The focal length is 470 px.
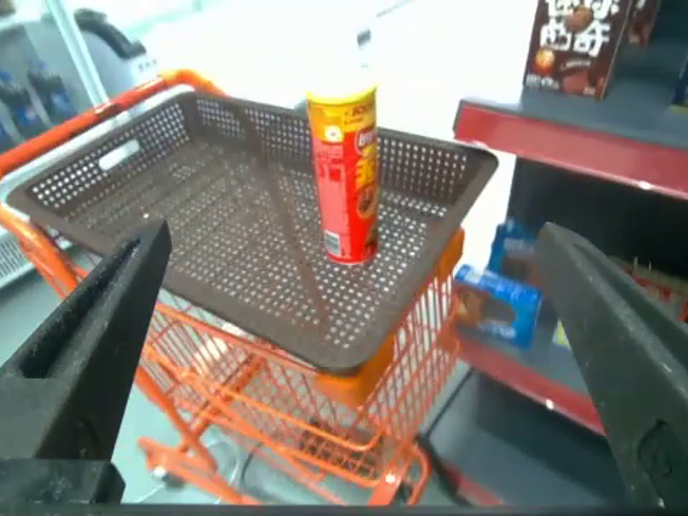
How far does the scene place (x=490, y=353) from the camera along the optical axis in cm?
75.3

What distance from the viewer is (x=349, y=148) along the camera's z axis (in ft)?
1.450

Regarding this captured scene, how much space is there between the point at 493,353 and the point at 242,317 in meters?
0.480

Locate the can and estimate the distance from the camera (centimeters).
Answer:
[343,171], 45.9 centimeters

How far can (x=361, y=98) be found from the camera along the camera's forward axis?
413 mm

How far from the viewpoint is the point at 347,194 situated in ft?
1.569

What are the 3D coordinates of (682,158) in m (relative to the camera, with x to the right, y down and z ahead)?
(0.308, -0.091, 0.442)

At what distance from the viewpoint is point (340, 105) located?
0.413 metres

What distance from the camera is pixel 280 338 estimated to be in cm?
39.1

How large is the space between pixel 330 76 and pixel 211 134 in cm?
42.5

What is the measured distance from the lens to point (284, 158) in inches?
28.37

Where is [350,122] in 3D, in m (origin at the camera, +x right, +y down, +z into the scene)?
(0.005, -0.122, 0.424)

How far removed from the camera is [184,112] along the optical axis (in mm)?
775
